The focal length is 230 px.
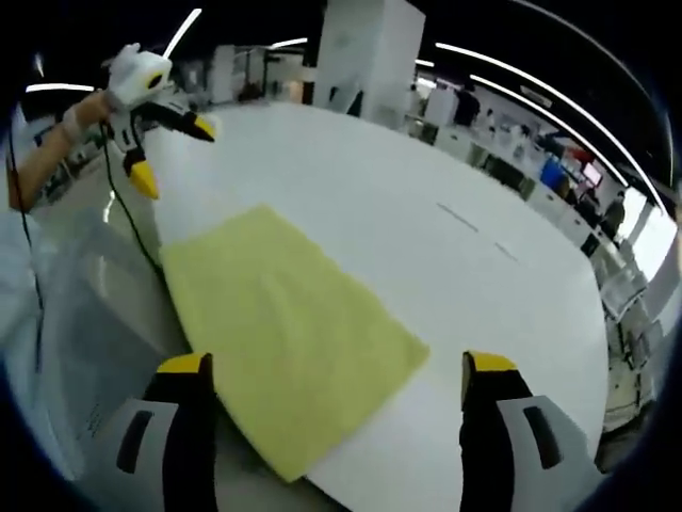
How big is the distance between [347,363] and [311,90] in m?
3.804

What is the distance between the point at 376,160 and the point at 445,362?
2.064 feet

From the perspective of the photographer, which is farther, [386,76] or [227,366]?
[386,76]

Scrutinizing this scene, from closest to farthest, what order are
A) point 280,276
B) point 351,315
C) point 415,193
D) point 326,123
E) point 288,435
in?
point 288,435, point 351,315, point 280,276, point 415,193, point 326,123

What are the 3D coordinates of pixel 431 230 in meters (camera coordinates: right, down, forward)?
(0.193, -0.053, 0.436)

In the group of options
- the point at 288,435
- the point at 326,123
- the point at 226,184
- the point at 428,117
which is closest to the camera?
the point at 288,435

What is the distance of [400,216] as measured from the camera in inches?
17.95

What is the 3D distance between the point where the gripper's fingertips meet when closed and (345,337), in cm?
12.5

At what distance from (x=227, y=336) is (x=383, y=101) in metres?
3.157

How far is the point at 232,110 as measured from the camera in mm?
1264

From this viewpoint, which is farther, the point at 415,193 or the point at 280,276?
the point at 415,193

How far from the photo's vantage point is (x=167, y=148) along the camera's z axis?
65.2 cm

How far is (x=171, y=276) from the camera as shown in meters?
0.255

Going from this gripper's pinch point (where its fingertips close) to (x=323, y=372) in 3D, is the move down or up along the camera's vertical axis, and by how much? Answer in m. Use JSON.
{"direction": "down", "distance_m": 0.065}

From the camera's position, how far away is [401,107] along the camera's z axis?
2162 mm

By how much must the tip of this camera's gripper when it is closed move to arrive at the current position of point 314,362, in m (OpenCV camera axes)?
(-0.035, 0.056, 0.092)

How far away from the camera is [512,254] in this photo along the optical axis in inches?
17.05

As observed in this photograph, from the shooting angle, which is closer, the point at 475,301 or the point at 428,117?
the point at 475,301

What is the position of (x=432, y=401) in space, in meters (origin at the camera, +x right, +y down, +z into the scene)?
(0.107, 0.164, 0.201)

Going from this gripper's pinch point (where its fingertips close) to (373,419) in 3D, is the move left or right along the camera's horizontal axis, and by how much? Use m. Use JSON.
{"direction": "right", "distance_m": 0.026}

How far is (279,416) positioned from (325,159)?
63.3 cm

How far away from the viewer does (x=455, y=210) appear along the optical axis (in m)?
0.524

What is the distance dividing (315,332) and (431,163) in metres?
0.796

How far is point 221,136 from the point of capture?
0.759 meters

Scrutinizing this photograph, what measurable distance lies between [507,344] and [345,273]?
0.284 metres

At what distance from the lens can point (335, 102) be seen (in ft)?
4.793

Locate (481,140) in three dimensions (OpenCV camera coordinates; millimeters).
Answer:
(1589, -1284, 1878)
